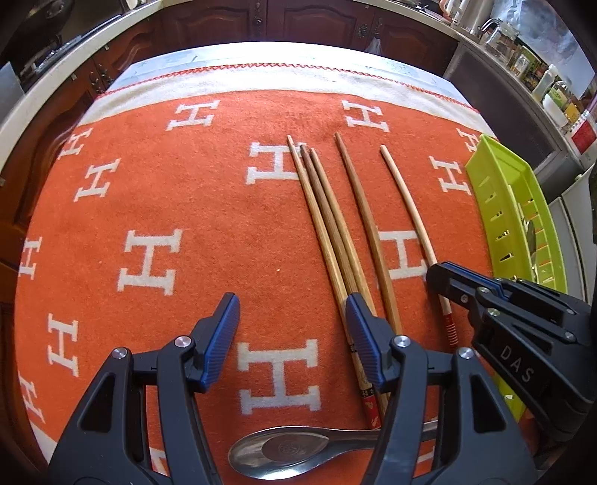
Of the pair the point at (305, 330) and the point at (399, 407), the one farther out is the point at (305, 330).
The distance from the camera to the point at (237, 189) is 0.158 m.
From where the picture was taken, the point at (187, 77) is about 0.223 m away.
